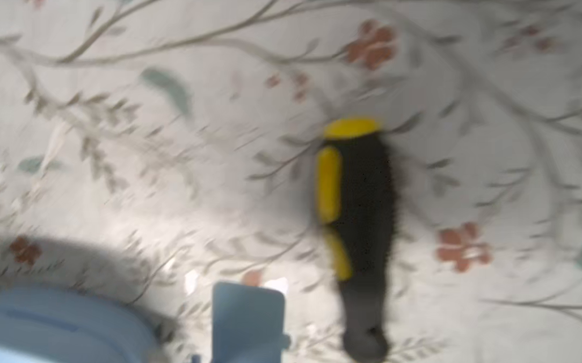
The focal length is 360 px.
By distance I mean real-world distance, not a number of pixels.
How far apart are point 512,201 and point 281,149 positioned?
8.3cm

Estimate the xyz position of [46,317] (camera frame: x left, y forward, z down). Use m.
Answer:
(0.094, 0.127, 0.049)

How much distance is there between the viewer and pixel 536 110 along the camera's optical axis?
0.440 feet

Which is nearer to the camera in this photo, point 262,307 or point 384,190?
point 262,307

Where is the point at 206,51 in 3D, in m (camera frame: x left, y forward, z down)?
(0.032, 0.130, -0.045)

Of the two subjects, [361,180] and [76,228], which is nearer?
[361,180]

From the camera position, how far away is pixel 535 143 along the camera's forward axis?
0.448ft

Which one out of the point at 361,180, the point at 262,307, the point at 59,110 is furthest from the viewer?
the point at 59,110

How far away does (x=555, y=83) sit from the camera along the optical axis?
13.2 centimetres

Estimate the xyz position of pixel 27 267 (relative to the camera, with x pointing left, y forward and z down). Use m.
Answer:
(0.120, 0.149, 0.037)

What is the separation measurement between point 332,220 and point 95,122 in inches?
3.89

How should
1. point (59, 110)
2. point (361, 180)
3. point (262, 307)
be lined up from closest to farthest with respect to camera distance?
point (262, 307) < point (361, 180) < point (59, 110)

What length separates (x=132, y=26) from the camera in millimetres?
128

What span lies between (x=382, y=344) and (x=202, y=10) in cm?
12.9

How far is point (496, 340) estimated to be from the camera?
0.152 meters

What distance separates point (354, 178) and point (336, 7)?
56 millimetres

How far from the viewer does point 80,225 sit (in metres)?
0.145

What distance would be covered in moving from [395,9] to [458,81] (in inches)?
1.23

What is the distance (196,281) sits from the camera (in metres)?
0.149

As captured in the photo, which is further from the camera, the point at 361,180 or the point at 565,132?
the point at 565,132

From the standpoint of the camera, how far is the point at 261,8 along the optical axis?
12.7cm

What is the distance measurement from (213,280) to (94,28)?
0.342 ft

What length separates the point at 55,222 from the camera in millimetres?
145
